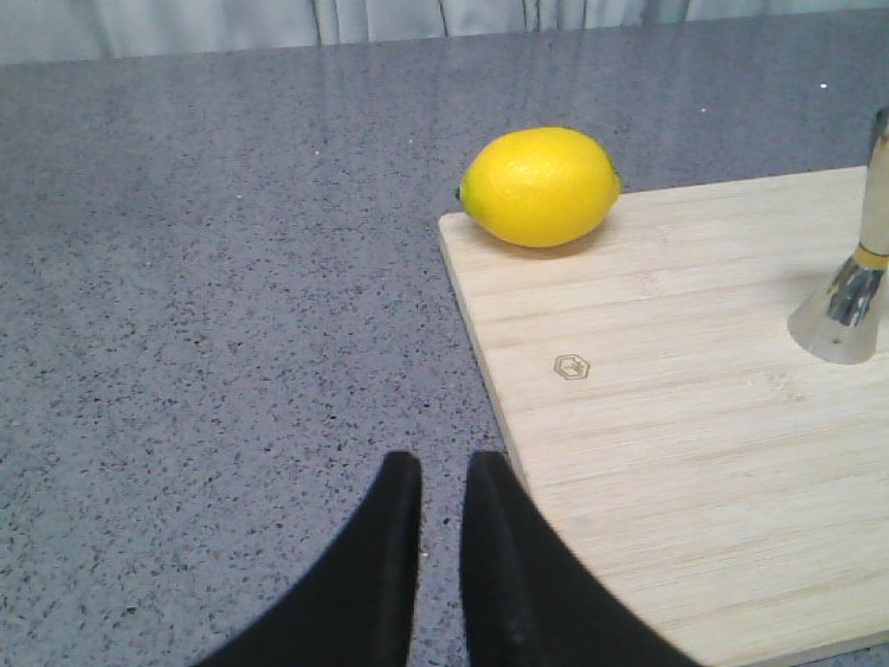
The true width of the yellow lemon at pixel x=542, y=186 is 74 mm.
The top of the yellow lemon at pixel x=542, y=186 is 81 mm above the counter.
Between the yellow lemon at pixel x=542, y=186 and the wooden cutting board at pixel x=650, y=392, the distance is 118 mm.
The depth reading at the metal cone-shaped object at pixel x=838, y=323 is 333 mm.
